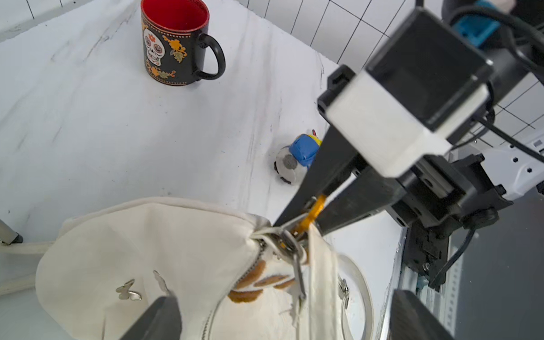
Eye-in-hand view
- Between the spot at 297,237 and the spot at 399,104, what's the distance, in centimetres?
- 9.1 centimetres
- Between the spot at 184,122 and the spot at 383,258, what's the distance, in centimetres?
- 37.0 centimetres
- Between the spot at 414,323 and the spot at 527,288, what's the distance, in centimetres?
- 61.8 centimetres
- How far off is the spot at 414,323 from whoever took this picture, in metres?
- 0.083 metres
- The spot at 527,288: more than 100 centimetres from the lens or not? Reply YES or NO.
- NO
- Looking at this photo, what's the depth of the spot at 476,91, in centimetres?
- 8.7 centimetres
